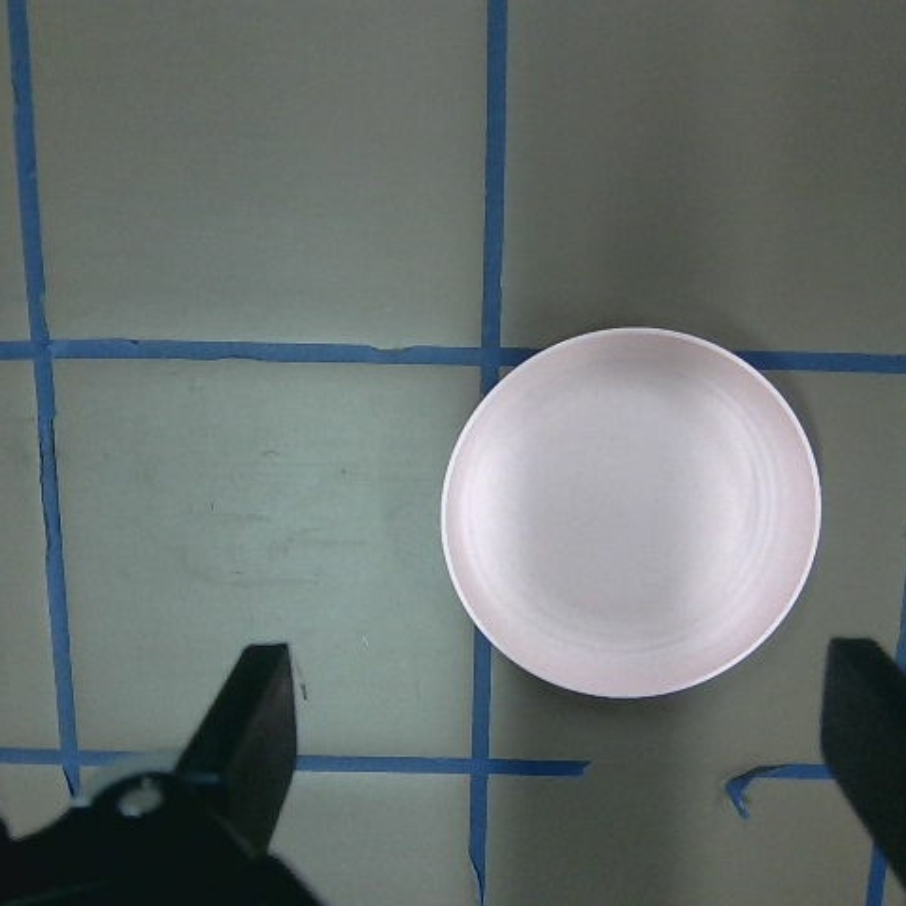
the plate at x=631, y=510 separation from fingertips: 329 mm.
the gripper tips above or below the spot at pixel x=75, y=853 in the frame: Above.
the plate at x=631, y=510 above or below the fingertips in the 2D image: Above.
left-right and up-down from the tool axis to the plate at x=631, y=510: Right: 57 mm, then down: 61 mm.
